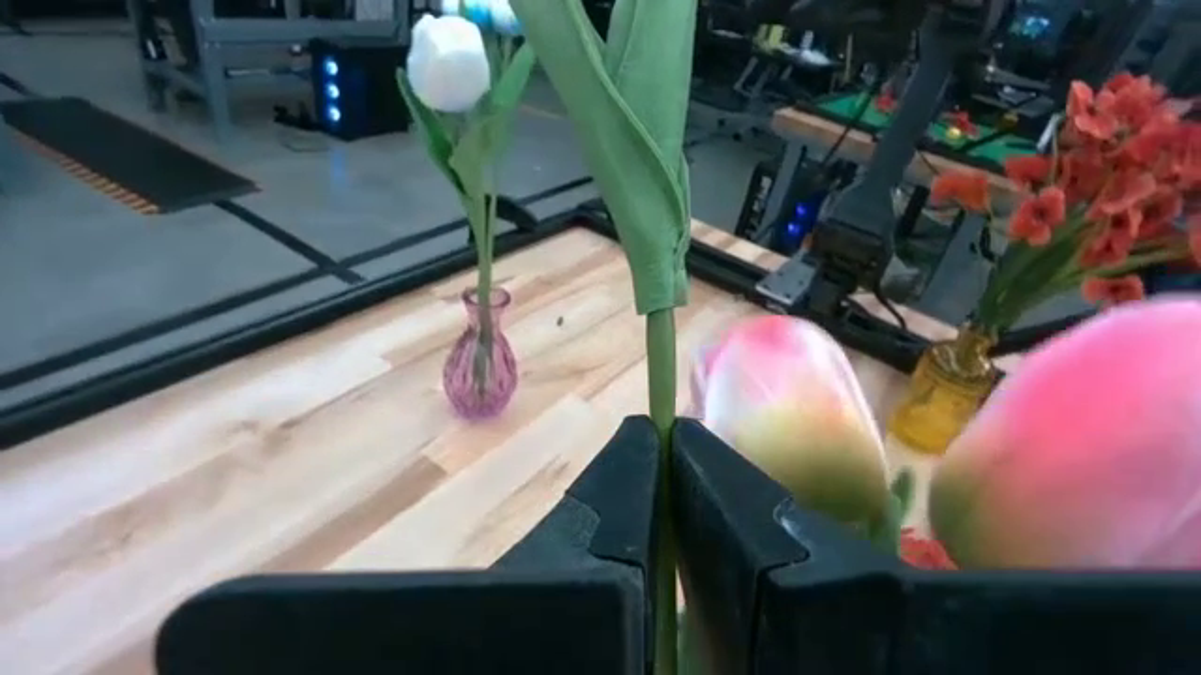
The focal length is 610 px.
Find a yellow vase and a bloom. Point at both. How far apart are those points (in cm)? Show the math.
Yellow vase: at (952, 381), depth ≈ 56.1 cm
Bloom: at (447, 68), depth ≈ 27.2 cm
Gap across the image ≈ 42.4 cm
Depth gap = 56.1 − 27.2 = 28.9 cm
Total distance = √(gap across the image² + depth gap²) = √(42.4² + 28.9²) = 51.3 cm
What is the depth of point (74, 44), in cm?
395.0
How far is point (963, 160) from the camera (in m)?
1.76
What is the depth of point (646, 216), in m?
0.11
